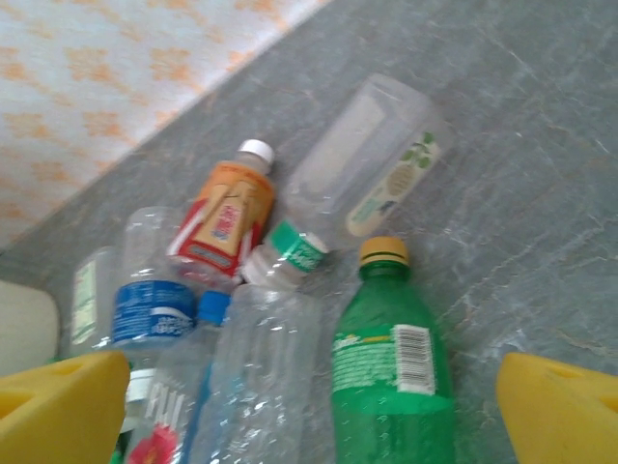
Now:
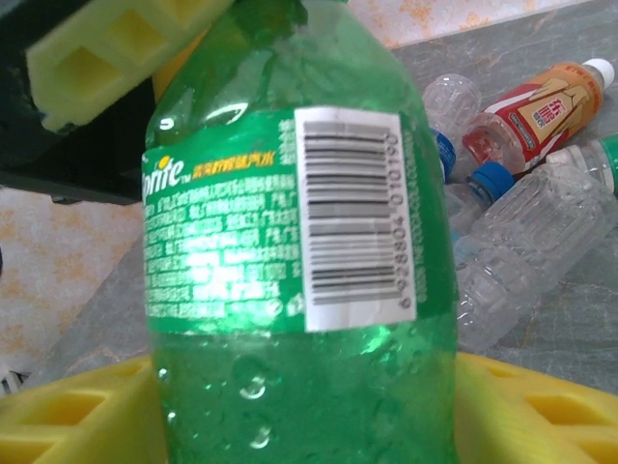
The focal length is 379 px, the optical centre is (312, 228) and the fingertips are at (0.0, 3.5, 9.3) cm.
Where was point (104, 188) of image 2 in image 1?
out of view
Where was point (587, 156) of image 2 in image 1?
[265, 256]
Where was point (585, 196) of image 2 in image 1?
[274, 312]
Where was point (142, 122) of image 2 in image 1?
out of view
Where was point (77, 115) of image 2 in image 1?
out of view
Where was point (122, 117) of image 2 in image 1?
out of view
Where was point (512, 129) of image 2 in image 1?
[198, 260]
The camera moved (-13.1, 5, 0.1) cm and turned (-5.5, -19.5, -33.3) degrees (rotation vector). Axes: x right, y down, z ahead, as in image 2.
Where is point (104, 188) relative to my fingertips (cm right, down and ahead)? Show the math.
In image 1: out of view, so can't triangulate
Estimated depth ≈ 10.7 cm
Right of the camera = (x − centre x) × depth ÷ focal length = (104 − 312) × 10.7 ÷ 379 = -5.9 cm
Down from the camera = (y − centre y) × depth ÷ focal length = (188 − 228) × 10.7 ÷ 379 = -1.1 cm
Offset = (right, down, depth) − fingertips = (-5.9, -1.1, 10.7) − (0.0, 3.5, 9.3) = (-5.9, -4.6, 1.4) cm
Would the fingertips close on that exact spot? no
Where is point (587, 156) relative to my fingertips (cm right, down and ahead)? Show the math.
In image 1: (265, 256)
Lens distortion: small
Corrected for the turn = (265, 256) rotated by (5.5, 19.5, 33.3) degrees = (391, 228)
Parallax in x = 391 − 587 = -196 px
Pixels from centre = 391 − 312 = 79 px
Depth = (focal length × move right − pixels from centre × move ahead) ÷ parallax = (379 × (-13.1) − 79 × 0.1) ÷ (-196) = (-4964.9 − 7.9) ÷ (-196) = -4972.8 ÷ (-196) = 25.4 cm
Right of the camera ≈ 18.7 cm
Down from the camera ≈ -4.9 cm
Offset = (right, down, depth) − fingertips = (18.7, -4.9, 25.4) − (0.0, 3.5, 9.3) = (18.7, -8.4, 16.1) cm
Would the fingertips close on that exact spot? no
